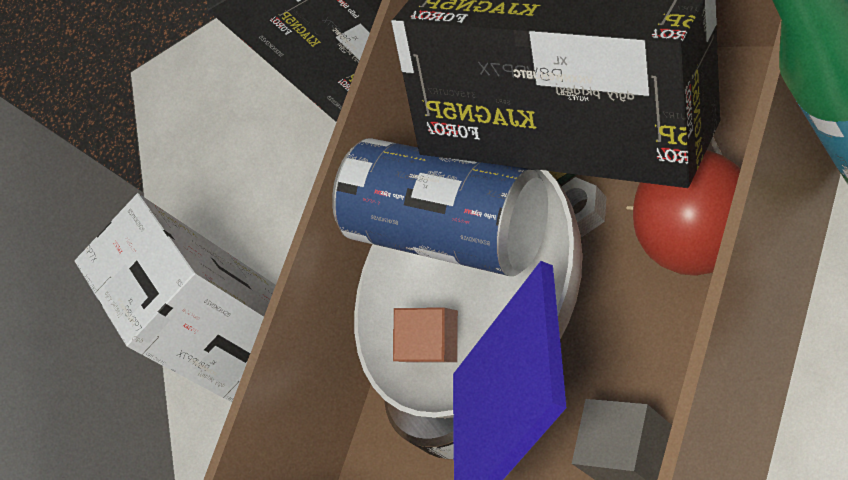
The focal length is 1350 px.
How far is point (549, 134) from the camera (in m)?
0.778
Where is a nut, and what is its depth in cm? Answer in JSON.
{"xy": [592, 206], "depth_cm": 88.9}
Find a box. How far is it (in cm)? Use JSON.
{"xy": [564, 84], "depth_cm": 75.1}
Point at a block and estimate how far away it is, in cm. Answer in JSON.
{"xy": [620, 441], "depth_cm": 77.9}
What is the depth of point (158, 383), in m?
1.264
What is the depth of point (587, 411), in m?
0.798
